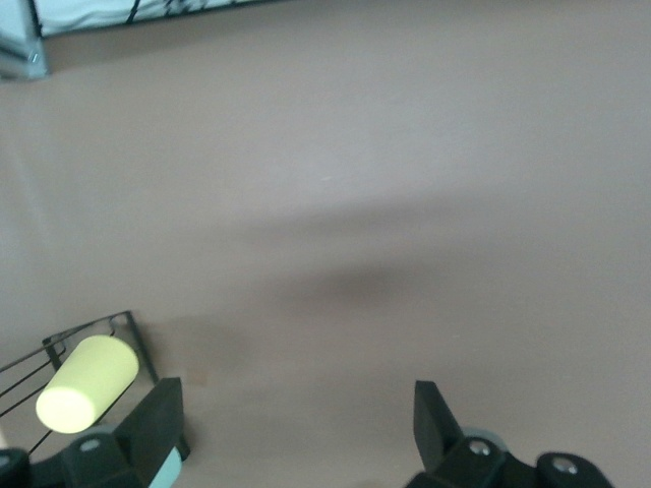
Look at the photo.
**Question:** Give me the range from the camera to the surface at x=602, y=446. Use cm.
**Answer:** Close to 51.5 cm.

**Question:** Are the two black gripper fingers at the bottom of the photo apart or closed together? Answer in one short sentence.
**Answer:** The gripper fingers are wide apart, so the gripper is open.

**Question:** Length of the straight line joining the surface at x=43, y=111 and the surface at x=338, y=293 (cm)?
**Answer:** About 44.5 cm.

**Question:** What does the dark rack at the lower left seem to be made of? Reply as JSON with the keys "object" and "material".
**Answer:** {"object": "rack", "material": "metal wire"}

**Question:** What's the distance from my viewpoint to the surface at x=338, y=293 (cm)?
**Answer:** The camera is 51.0 cm from the surface at x=338, y=293.

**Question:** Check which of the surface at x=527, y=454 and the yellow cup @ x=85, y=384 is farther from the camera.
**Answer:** the surface at x=527, y=454

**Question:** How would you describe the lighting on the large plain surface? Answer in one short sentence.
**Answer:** The lighting is dim and soft, with a faint sheen and blurry shadows on the surface.

